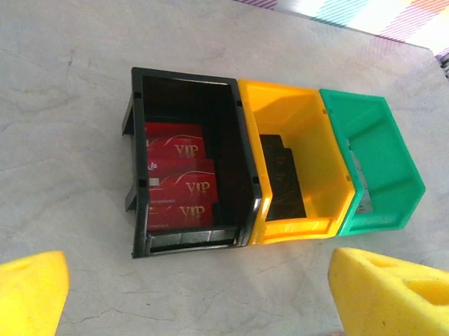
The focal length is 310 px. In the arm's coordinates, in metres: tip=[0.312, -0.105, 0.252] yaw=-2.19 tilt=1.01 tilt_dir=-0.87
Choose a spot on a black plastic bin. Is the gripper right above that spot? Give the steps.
Black plastic bin: pixel (164, 96)
Spot straight below the gripper: (107, 301)
Offset right in the picture ≈ 0.030 m
Offset up in the picture ≈ 0.206 m
Picture right, in the arm's axes = (cos(yaw), sin(yaw)) = (cos(-2.19), sin(-2.19)) = (-0.580, -0.814)
Picture up, in the arm's axes = (-sin(yaw), cos(yaw)) = (0.814, -0.580)
Move = offset right · picture right + offset up · picture up = 0.030 · (-0.580, -0.814) + 0.206 · (0.814, -0.580) = (0.150, -0.144) m
New position = tip + move = (0.312, -0.105) + (0.150, -0.144) = (0.462, -0.249) m
Length of the move = √(0.150² + (-0.144)²) = 0.208 m
Lined up (within 0.02 m)? 0.208 ≥ 0.02, so no
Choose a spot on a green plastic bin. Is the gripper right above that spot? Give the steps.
Green plastic bin: pixel (387, 182)
Spot straight below the gripper: (107, 301)
Offset right in the picture ≈ 0.356 m
Offset up in the picture ≈ 0.149 m
Picture right, in the arm's axes = (cos(yaw), sin(yaw)) = (cos(-2.19), sin(-2.19)) = (-0.580, -0.814)
Picture up, in the arm's axes = (-sin(yaw), cos(yaw)) = (0.814, -0.580)
Move = offset right · picture right + offset up · picture up = 0.356 · (-0.580, -0.814) + 0.149 · (0.814, -0.580) = (-0.085, -0.376) m
New position = tip + move = (0.312, -0.105) + (-0.085, -0.376) = (0.227, -0.481) m
Length of the move = √((-0.085)² + (-0.376)²) = 0.385 m
Lined up (within 0.02 m)? 0.385 ≥ 0.02, so no
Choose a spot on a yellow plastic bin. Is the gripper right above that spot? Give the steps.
Yellow plastic bin: pixel (289, 112)
Spot straight below the gripper: (107, 301)
Offset right in the picture ≈ 0.206 m
Offset up in the picture ≈ 0.231 m
Picture right, in the arm's axes = (cos(yaw), sin(yaw)) = (cos(-2.19), sin(-2.19)) = (-0.580, -0.814)
Picture up, in the arm's axes = (-sin(yaw), cos(yaw)) = (0.814, -0.580)
Move = offset right · picture right + offset up · picture up = 0.206 · (-0.580, -0.814) + 0.231 · (0.814, -0.580) = (0.069, -0.302) m
New position = tip + move = (0.312, -0.105) + (0.069, -0.302) = (0.381, -0.407) m
Length of the move = √(0.069² + (-0.302)²) = 0.310 m
Lined up (within 0.02 m)? 0.310 ≥ 0.02, so no
